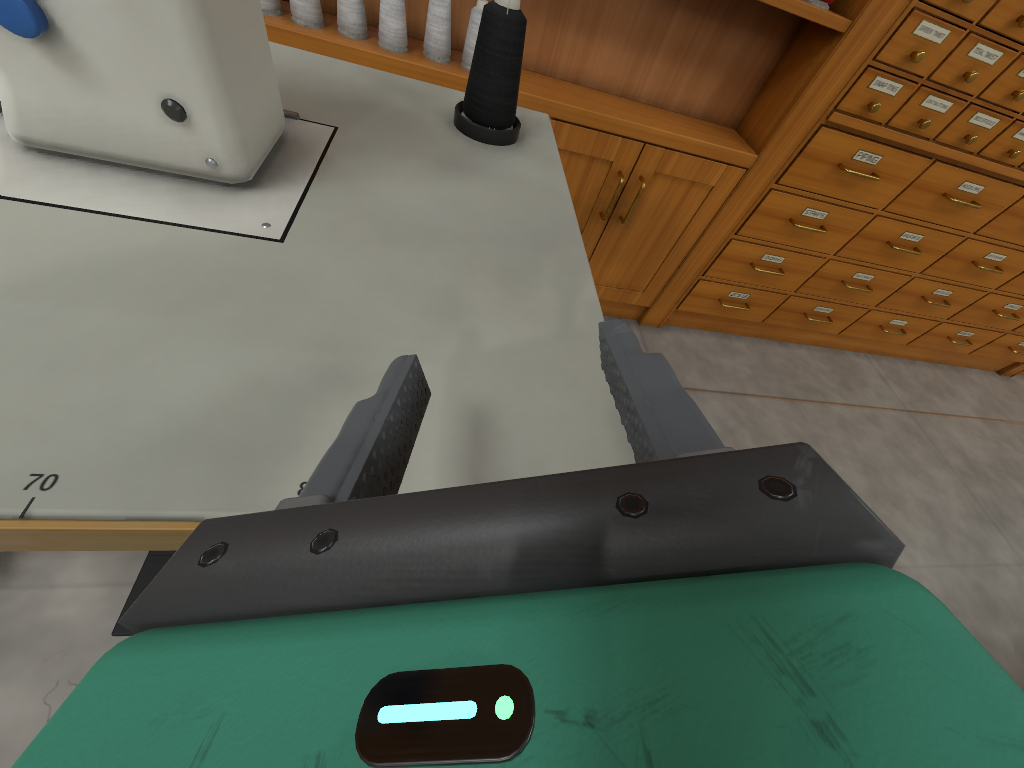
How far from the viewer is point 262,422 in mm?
189

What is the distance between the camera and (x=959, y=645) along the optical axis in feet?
0.12

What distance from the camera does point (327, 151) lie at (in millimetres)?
342

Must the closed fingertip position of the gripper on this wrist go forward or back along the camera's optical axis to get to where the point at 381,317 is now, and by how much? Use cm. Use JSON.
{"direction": "forward", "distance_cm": 9.4}

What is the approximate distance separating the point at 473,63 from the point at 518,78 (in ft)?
0.16

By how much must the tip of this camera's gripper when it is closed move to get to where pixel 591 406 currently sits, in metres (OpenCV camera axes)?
(0.052, 0.024, 0.092)

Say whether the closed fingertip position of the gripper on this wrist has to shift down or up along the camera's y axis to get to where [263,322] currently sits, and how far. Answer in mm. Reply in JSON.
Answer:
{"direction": "up", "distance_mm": 26}

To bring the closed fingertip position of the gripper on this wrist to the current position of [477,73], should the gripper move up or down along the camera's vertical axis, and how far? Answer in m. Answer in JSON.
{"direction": "up", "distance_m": 0.308}

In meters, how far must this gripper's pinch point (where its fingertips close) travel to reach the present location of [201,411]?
0.15

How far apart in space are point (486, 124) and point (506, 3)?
9.7 centimetres

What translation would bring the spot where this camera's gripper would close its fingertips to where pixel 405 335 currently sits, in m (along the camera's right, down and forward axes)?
(-0.067, -0.021, 0.090)

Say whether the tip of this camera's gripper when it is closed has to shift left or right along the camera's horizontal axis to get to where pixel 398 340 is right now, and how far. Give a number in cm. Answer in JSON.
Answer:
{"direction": "left", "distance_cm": 7.0}

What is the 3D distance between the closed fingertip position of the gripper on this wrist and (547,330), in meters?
0.13

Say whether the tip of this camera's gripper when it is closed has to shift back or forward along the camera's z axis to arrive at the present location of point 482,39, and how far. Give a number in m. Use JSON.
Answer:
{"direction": "forward", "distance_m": 0.219}

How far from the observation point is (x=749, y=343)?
1.63 meters

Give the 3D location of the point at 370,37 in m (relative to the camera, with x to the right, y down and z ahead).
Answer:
(-0.311, -0.763, 0.839)

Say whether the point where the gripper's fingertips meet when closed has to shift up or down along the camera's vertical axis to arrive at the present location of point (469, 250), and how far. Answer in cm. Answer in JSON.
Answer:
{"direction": "up", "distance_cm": 9.8}

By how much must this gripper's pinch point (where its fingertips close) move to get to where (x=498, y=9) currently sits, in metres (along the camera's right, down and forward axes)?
(-0.012, -0.338, 0.202)

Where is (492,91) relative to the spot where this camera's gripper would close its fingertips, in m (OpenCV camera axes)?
(-0.019, -0.293, 0.243)
